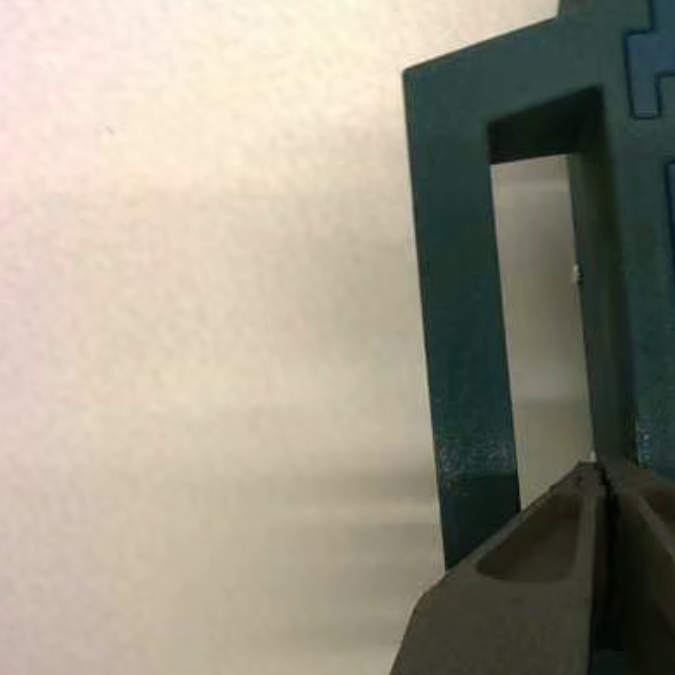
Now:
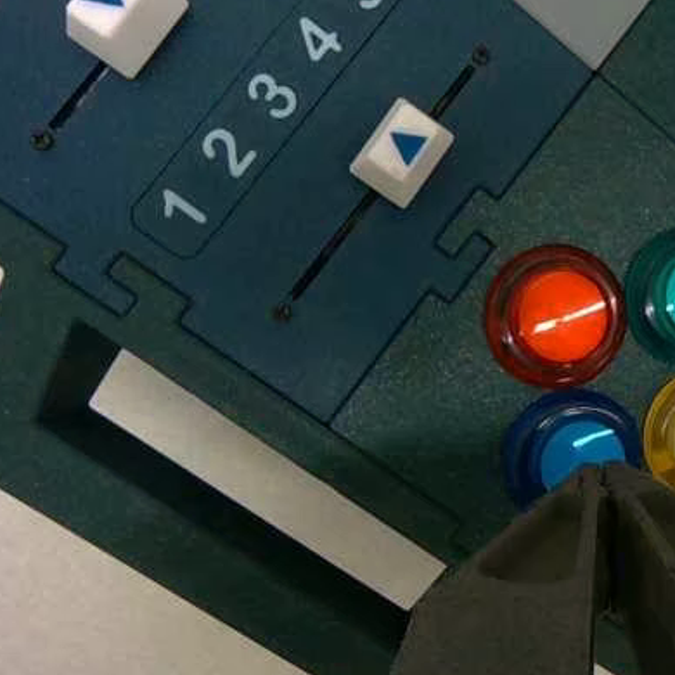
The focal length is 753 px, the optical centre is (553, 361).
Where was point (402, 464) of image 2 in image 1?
moved
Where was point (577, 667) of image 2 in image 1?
on the gripper
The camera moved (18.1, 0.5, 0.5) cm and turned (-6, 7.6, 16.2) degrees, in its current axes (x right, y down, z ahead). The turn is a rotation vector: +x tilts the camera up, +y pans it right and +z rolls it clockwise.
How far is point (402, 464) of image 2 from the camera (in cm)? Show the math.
In image 1: it moved, so can't triangulate
Depth ≈ 17.5 cm
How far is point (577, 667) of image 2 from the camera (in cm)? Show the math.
In image 1: it moves with the camera, so can't triangulate
Depth ≈ 7.1 cm
